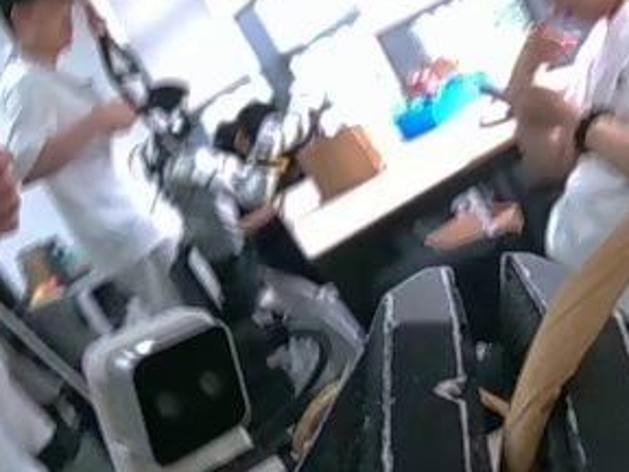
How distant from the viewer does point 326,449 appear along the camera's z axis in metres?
0.068

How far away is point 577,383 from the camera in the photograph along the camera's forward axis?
68 millimetres

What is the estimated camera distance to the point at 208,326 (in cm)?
31.9

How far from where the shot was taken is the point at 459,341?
0.072 metres

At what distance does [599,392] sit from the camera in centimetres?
6.7

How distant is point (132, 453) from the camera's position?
11.57 inches

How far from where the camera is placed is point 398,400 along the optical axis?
6.7 centimetres

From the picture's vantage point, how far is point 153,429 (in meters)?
0.295
